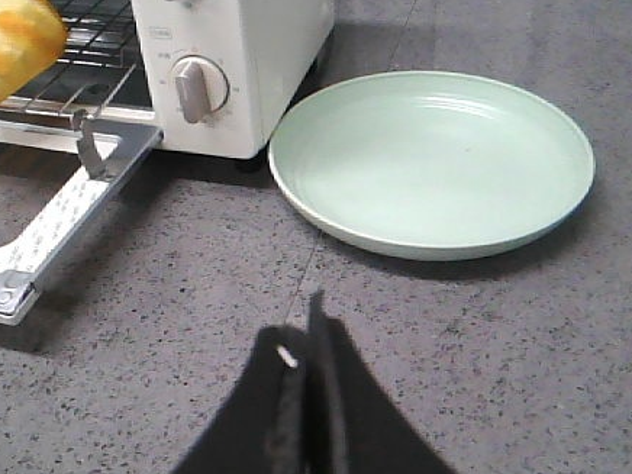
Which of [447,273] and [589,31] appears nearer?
[447,273]

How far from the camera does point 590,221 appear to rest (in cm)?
42.8

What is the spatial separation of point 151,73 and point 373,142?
15.9 centimetres

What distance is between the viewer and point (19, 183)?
47.4cm

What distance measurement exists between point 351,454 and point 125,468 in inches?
10.22

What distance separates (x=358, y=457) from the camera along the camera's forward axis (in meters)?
0.078

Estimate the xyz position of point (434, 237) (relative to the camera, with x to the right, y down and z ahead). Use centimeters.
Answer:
(6.7, 0.0, 41.2)

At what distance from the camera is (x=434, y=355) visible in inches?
13.95

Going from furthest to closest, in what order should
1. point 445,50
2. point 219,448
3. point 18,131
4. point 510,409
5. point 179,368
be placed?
point 445,50 → point 18,131 → point 179,368 → point 510,409 → point 219,448

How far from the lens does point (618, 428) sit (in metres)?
0.322

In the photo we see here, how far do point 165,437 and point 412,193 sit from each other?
0.691 feet

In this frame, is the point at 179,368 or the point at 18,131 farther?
the point at 18,131

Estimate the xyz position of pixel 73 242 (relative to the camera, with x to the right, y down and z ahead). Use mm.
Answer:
(-128, 3, 374)

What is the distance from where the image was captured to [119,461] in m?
0.314

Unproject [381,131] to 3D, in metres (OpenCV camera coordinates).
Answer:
(0.046, -0.074, 0.497)

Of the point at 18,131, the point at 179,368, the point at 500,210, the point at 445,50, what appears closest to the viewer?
the point at 179,368

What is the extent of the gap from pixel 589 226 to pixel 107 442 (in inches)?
11.29

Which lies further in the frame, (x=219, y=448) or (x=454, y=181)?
(x=454, y=181)

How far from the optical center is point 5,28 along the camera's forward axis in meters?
0.401

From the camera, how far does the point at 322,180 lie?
45.8 cm

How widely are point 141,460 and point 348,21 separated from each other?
468 mm

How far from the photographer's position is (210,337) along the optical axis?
36.7cm
